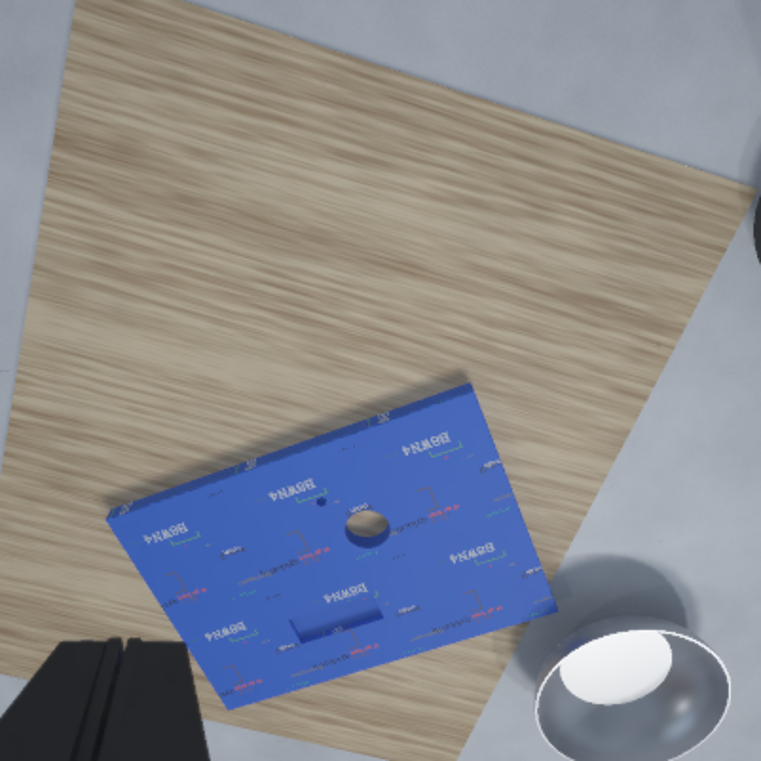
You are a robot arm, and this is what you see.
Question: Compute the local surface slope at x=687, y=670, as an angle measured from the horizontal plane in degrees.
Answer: 37

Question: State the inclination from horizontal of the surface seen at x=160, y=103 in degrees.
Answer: 0

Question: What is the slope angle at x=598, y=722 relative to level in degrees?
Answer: 38

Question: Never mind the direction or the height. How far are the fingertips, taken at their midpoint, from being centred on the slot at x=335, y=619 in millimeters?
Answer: 214

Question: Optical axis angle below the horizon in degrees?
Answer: 63

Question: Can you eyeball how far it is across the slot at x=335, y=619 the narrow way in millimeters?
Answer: 18

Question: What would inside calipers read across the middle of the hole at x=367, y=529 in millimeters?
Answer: 23

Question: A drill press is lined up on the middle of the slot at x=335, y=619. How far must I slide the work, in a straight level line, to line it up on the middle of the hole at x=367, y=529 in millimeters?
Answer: 61

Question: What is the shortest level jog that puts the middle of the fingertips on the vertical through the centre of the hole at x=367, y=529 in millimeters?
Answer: 160

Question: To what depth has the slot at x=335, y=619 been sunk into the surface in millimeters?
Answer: 4

